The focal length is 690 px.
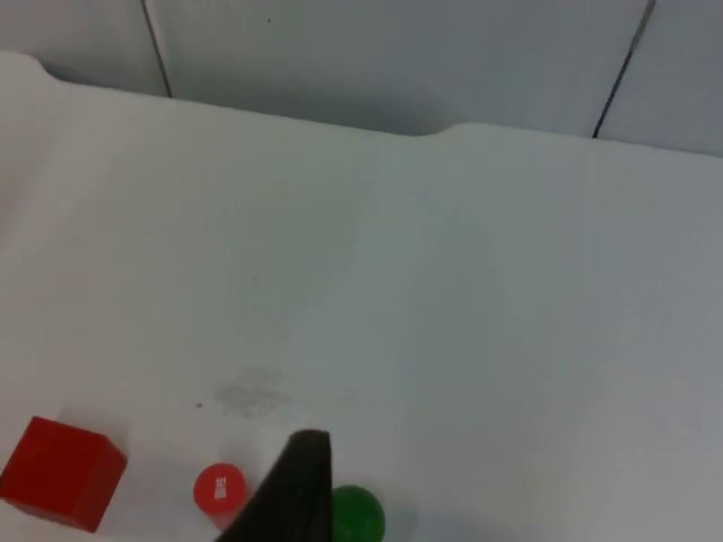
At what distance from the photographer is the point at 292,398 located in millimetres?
481

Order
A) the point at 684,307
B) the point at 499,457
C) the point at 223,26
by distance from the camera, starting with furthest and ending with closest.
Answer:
the point at 223,26 → the point at 684,307 → the point at 499,457

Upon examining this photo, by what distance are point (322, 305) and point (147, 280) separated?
0.14 m

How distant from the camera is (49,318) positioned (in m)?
0.51

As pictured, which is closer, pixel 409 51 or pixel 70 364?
pixel 70 364

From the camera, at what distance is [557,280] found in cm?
53.9

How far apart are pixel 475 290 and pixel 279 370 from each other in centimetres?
16.2

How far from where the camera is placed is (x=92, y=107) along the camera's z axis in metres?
0.62

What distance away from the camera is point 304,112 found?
653 millimetres

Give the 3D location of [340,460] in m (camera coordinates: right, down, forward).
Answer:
(-0.013, 0.113, 0.458)

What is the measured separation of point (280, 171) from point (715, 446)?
0.39m

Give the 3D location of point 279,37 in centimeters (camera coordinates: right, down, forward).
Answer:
(-6.8, -21.3, 58.3)

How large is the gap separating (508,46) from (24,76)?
0.44 meters

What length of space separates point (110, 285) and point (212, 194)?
11.2 cm

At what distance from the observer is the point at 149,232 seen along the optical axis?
55.1 cm

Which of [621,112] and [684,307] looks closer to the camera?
[684,307]

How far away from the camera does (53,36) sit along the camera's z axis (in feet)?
2.07

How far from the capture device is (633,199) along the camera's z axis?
58.5 cm

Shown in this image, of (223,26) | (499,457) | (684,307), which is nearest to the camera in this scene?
(499,457)

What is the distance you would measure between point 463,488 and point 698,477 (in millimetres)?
157

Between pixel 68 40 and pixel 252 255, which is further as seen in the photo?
pixel 68 40

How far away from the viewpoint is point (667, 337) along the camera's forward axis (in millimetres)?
515

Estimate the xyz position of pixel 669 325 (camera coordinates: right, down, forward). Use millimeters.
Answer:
(231, 26, 520)
